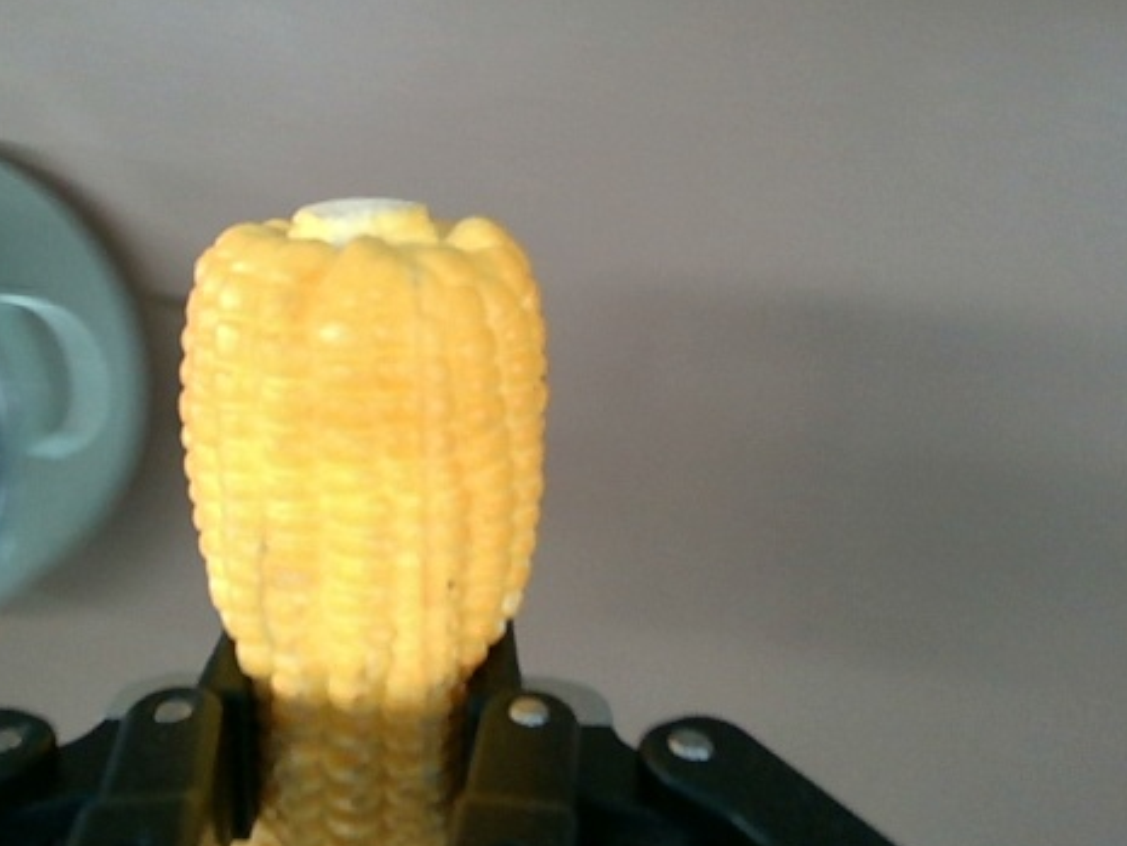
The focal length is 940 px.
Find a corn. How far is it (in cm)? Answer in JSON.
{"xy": [364, 333], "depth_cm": 11.5}
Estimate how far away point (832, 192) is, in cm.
44.7
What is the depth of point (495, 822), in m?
0.09
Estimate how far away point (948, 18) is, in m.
0.43
